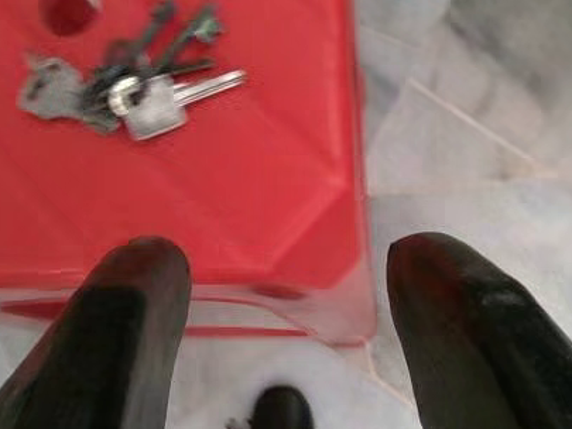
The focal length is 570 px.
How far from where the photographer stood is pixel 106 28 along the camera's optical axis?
259 millimetres

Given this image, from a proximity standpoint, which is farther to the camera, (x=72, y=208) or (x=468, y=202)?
(x=468, y=202)

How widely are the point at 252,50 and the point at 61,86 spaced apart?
8.9cm

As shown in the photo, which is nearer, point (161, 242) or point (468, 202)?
point (161, 242)

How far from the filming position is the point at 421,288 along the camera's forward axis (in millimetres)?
85

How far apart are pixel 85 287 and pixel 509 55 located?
698 mm

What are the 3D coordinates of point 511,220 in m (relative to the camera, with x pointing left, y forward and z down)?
(-0.249, 0.642, 0.007)

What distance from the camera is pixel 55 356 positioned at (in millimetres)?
62

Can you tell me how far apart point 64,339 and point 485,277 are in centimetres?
5.3

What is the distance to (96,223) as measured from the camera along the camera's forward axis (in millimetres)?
246

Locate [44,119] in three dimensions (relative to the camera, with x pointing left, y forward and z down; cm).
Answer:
(11.1, 25.6, -4.4)

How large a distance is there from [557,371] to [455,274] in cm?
2.0

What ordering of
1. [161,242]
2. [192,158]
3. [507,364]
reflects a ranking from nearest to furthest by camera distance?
[507,364], [161,242], [192,158]

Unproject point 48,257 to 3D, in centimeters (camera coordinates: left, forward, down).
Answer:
(10.5, 24.6, 1.9)

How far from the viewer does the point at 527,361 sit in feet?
0.20

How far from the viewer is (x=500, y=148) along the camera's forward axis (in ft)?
2.16

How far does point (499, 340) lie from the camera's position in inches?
2.58

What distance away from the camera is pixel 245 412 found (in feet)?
2.04

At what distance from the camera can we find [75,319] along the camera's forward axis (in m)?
0.07

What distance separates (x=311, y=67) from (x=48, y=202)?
0.13 meters

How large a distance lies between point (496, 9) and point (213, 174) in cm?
57.8

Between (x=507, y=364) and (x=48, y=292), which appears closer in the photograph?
(x=507, y=364)

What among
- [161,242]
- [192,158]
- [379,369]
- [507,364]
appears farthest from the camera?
[379,369]
